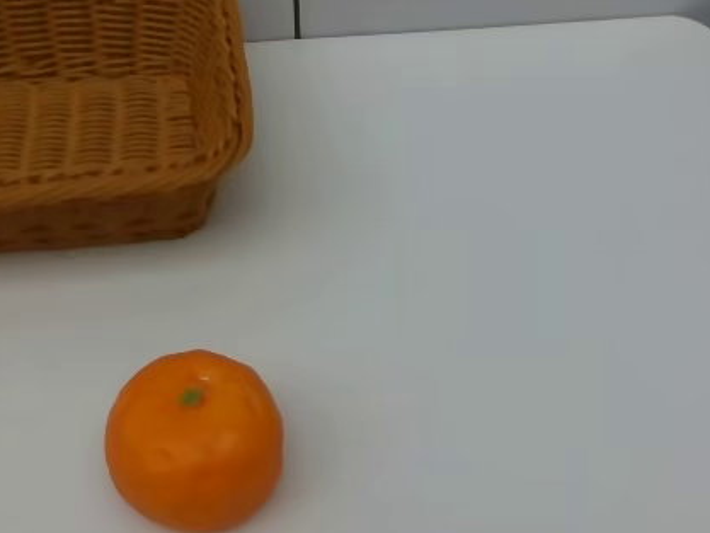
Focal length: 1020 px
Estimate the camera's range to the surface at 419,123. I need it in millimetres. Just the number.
599

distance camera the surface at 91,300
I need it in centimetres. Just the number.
50.6

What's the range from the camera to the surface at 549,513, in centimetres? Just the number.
41.7

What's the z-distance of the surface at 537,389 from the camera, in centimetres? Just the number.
46.2

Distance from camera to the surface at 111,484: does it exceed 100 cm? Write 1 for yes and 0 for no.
0

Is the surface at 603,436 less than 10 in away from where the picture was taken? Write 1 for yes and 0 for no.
0

